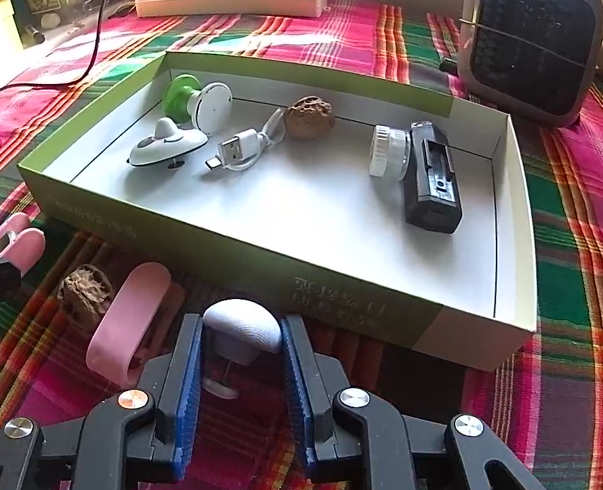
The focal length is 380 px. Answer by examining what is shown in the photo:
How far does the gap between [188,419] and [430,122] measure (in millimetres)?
211

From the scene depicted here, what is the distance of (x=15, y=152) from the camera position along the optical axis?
0.730ft

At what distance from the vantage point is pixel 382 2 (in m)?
0.488

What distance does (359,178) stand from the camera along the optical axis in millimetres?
203

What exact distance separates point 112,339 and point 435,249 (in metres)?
0.145

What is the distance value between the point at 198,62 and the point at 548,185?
0.836 ft

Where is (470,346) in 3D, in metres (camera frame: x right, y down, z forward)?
(0.063, 0.037, 0.127)

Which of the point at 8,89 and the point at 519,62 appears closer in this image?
the point at 519,62

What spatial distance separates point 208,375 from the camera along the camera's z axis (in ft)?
0.372

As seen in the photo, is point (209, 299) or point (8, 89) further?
point (8, 89)

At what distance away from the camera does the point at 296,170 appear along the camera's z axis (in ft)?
0.676

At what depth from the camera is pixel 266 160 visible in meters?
0.210

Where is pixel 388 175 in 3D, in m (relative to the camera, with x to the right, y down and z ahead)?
(0.047, -0.037, 0.198)

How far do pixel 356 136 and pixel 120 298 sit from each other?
165mm

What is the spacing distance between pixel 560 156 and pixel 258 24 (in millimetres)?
331

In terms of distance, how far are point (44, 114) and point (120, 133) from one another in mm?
110

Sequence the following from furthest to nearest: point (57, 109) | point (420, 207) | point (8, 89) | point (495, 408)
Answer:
point (8, 89)
point (57, 109)
point (420, 207)
point (495, 408)

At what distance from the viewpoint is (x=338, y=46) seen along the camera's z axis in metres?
0.330

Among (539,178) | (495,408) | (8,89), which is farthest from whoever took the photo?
(8,89)

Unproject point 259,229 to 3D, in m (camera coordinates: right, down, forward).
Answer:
(-0.020, -0.007, 0.179)

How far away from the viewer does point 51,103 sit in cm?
26.8

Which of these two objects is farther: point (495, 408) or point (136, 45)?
point (136, 45)

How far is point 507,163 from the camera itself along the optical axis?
0.187 metres
